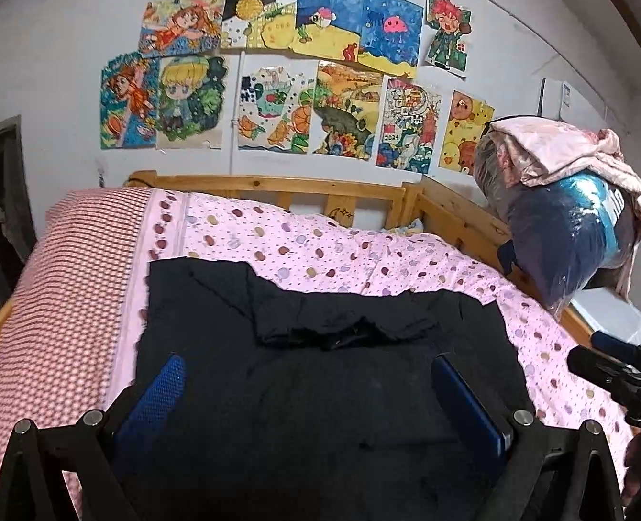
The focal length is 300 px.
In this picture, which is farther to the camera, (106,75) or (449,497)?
(106,75)

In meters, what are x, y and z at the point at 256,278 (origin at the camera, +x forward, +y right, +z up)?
(0.389, -0.086, -0.024)

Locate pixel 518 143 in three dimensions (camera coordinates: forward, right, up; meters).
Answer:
(0.559, 0.483, 0.287)

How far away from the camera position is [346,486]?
0.187m

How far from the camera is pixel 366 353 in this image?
1.094 ft

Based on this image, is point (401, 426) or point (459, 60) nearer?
point (401, 426)

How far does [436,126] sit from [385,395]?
1.195 m

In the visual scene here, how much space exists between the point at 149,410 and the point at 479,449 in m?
0.105

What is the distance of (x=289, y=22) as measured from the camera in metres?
0.800

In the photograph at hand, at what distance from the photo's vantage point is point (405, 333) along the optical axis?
379 mm

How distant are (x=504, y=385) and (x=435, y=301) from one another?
0.612 ft

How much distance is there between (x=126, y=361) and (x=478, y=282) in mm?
641

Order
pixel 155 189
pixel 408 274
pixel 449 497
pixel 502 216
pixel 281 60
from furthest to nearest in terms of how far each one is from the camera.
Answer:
pixel 281 60 > pixel 502 216 > pixel 408 274 > pixel 155 189 > pixel 449 497

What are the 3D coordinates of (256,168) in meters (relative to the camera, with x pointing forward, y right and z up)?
(1.063, -0.241, 0.351)

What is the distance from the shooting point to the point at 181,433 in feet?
0.648

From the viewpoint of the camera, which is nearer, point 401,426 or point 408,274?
point 401,426

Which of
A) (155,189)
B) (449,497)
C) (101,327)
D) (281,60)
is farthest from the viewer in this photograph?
(281,60)

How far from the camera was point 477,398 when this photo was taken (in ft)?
0.244

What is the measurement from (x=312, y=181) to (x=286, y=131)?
21.4 cm

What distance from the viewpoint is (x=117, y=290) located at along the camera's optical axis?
322 millimetres

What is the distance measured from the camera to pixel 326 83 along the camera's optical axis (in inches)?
37.60

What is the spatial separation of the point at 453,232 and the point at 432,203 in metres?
0.170

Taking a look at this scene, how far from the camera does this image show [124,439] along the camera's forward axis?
0.058 metres
